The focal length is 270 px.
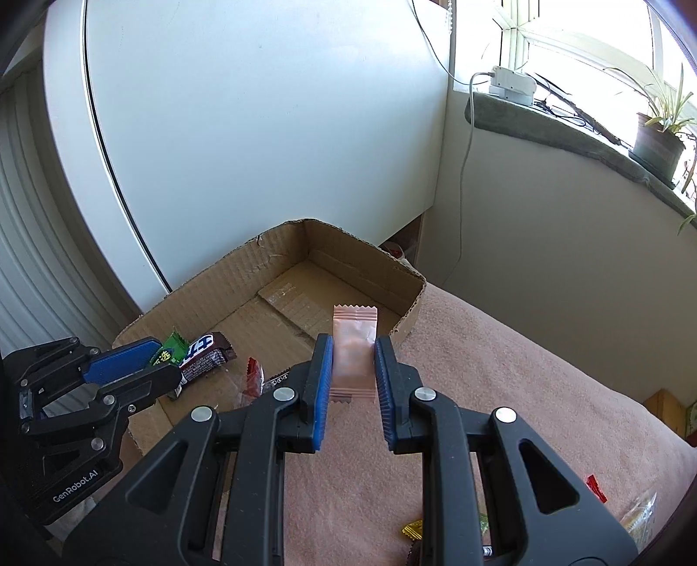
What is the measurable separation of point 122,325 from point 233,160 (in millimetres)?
331

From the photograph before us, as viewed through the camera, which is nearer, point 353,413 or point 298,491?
point 298,491

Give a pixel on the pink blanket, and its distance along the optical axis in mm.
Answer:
(501, 348), 232 mm

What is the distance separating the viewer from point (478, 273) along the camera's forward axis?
64.8cm

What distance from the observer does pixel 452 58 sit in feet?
1.334

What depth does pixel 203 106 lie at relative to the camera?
0.183 meters

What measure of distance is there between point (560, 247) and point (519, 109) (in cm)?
30.6

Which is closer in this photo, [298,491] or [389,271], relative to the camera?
[298,491]

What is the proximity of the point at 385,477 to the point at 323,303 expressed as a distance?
17.9cm

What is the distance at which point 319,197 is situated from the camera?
0.363 metres

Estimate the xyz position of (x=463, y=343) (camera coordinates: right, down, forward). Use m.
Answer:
(0.110, 0.067, 0.240)

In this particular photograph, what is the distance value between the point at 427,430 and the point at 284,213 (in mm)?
311

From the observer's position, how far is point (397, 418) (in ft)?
0.232

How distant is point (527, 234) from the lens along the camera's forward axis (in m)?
0.501

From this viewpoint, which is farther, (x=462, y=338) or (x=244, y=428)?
(x=462, y=338)

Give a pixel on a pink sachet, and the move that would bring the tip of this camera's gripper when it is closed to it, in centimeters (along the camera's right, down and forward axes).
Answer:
[354,344], offset (0.1, -0.5, -0.9)

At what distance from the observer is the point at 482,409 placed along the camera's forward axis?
19.1 centimetres

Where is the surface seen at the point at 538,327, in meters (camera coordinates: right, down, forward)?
(0.496, 0.138, 0.571)

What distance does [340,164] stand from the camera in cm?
36.2
